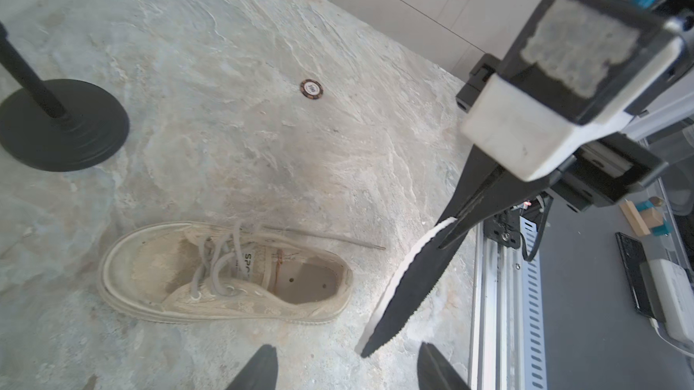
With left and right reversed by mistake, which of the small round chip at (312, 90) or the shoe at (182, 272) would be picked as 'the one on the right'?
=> the shoe
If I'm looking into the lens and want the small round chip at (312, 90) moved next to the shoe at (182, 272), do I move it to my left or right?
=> right
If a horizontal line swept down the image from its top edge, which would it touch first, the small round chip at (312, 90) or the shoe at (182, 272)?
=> the small round chip
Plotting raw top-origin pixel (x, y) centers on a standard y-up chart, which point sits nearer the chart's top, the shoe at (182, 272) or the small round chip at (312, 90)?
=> the shoe
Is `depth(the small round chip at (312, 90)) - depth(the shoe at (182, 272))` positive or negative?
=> positive
